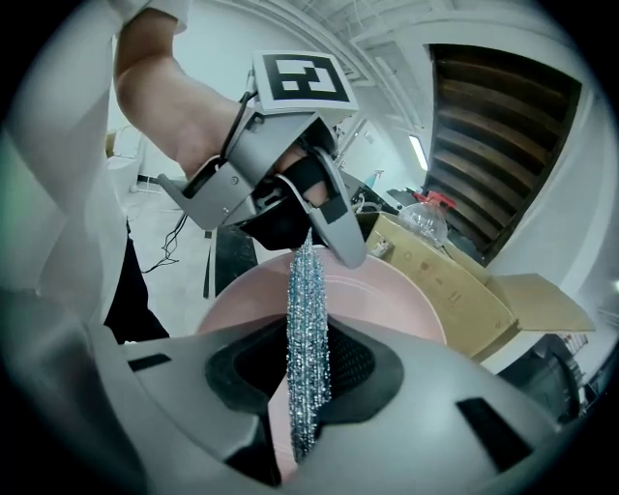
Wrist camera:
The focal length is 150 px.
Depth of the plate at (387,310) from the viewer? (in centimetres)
About 15.5 cm from the camera.

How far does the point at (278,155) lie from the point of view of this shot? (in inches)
It's 3.5 in away.

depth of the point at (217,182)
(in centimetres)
That's 10.1 cm.

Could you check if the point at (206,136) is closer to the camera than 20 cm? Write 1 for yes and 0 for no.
1

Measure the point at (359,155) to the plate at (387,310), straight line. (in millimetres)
I get 2961 mm.

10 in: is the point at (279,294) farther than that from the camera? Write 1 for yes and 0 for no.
0

